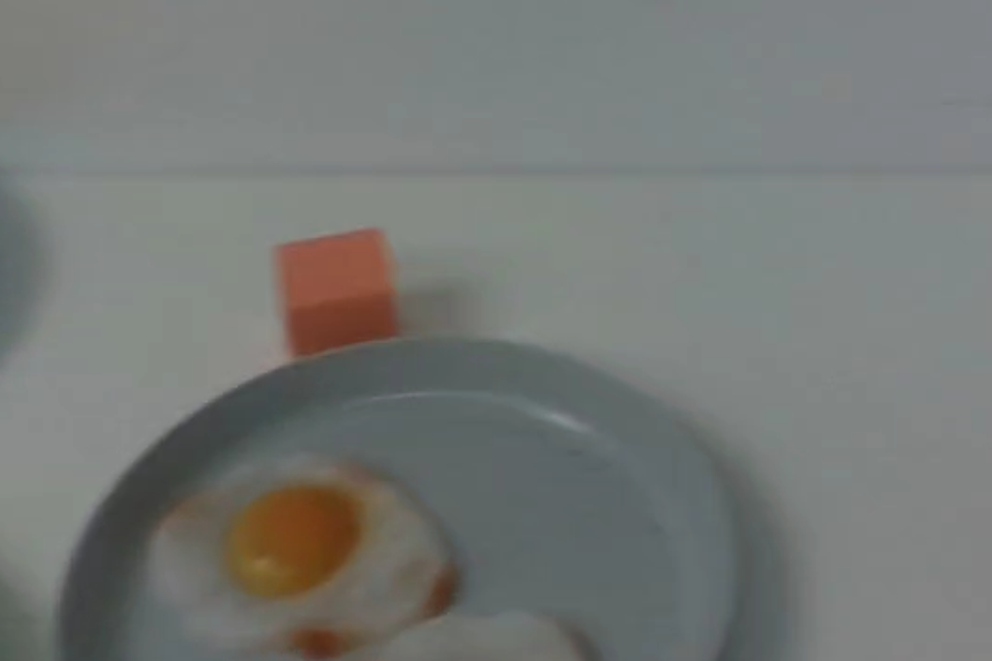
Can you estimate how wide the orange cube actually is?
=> I'd put it at 3.6 cm.
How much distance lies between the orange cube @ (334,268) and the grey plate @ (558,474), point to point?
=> Close to 10.2 cm.
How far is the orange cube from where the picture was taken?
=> I'd estimate 54.9 cm.
